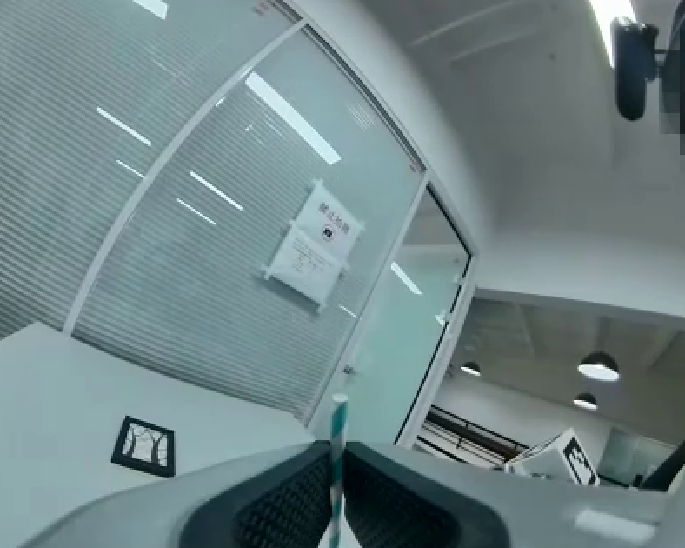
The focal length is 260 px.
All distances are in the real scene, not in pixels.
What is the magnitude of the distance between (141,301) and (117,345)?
173 millimetres

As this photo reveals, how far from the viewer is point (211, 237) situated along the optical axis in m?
0.90

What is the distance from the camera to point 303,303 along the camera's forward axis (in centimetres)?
114.9

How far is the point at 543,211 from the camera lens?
218.1 cm

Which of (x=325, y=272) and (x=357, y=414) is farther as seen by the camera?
(x=357, y=414)

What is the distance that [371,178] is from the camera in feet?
4.47

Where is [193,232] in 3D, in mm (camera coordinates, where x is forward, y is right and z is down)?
(862, -521, -160)

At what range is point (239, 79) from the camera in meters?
0.91

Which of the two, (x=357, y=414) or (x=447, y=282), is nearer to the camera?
(x=357, y=414)

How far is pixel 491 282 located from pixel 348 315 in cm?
152.4

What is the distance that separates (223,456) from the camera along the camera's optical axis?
0.48 metres

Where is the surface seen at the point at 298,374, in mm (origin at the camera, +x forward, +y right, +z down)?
(1144, -207, 465)

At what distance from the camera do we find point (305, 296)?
115.4 cm

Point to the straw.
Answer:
(336,507)

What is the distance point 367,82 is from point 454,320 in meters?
1.74

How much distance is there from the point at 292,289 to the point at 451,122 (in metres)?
1.78

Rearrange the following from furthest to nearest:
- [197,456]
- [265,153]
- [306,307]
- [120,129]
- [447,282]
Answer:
[447,282]
[306,307]
[265,153]
[120,129]
[197,456]

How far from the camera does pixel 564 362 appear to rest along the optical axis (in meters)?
4.04
